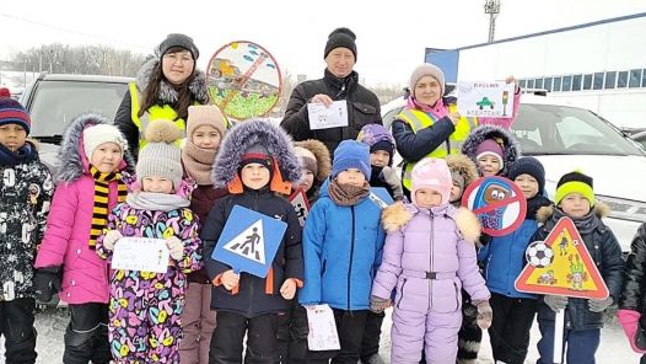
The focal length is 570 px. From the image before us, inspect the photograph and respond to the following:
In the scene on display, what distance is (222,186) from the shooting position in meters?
3.14

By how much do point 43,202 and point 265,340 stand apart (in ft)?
4.96

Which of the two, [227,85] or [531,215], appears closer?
[531,215]

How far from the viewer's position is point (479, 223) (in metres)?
3.27

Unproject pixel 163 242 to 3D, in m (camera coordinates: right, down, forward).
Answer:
(-0.84, 0.32, 3.00)

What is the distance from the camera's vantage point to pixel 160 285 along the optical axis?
3.08m

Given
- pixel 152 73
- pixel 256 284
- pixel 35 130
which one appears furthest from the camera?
pixel 35 130

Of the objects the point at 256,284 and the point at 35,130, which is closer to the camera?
the point at 256,284

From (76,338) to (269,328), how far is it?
109 cm

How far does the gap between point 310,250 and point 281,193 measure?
37 cm

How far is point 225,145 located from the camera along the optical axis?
3.16 m

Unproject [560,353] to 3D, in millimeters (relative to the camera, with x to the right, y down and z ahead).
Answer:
(1392, 1003, 3270)

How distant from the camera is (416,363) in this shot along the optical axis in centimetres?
320

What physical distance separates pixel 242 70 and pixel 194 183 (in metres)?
1.32

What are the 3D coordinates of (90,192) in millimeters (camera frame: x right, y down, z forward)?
(-1306, 60, 3193)

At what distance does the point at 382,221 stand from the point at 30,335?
217 cm

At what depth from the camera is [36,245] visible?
3278mm

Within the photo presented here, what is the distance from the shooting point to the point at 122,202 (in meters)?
3.25

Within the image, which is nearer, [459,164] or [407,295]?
[407,295]

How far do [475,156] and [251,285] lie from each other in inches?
74.0

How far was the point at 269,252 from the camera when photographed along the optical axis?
9.98 ft

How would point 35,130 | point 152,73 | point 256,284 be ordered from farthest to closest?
point 35,130 → point 152,73 → point 256,284

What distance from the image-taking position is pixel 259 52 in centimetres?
446
